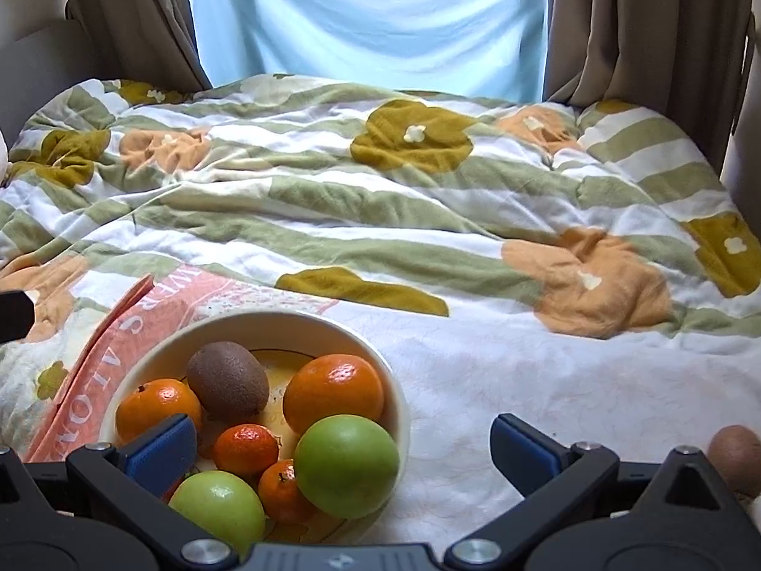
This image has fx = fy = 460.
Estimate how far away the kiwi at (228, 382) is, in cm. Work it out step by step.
True size ≈ 4.7 cm
Opposite edges: (200, 401), (259, 363)
Apparent size = √((259 − 200)² + (401 − 363)²) = 70 px
Depth = focal length × true size / apparent size = 460 × 4.7 / 70 = 30.9 cm
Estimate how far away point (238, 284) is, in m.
0.46
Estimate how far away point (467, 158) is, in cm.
79.9
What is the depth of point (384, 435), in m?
0.23
